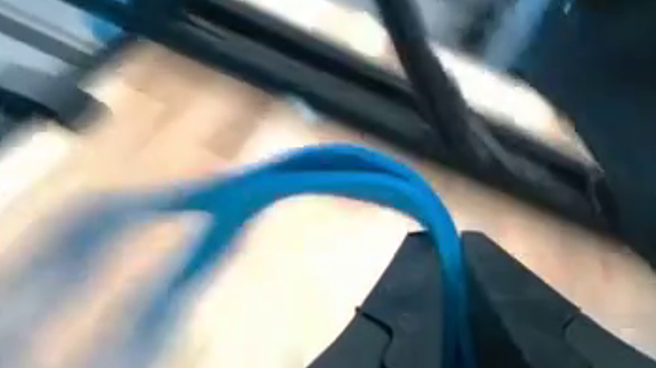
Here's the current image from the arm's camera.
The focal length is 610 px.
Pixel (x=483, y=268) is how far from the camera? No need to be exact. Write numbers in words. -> nine centimetres
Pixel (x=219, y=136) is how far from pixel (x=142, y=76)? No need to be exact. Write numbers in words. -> seven centimetres
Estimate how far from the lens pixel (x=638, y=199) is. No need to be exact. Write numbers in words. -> eleven centimetres
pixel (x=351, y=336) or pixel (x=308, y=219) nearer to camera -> pixel (x=351, y=336)
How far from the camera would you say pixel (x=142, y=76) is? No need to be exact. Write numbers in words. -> forty-one centimetres
